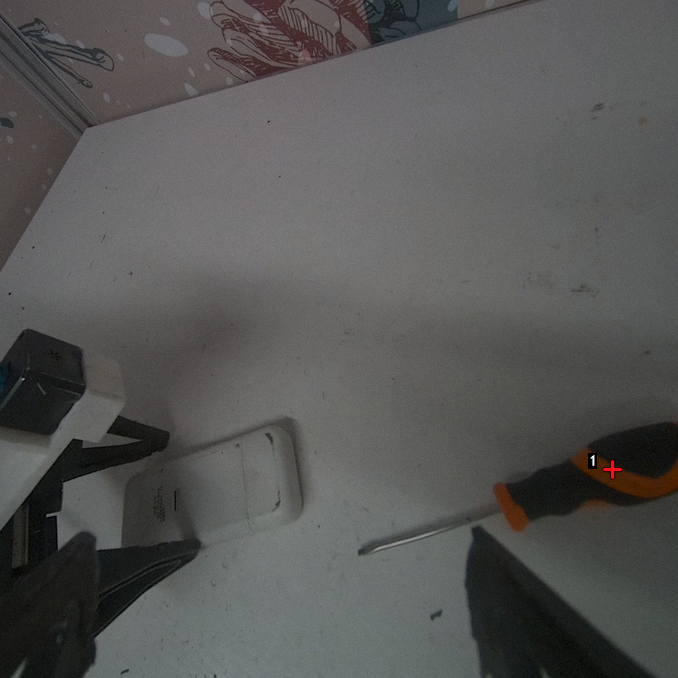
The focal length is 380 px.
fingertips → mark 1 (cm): 15
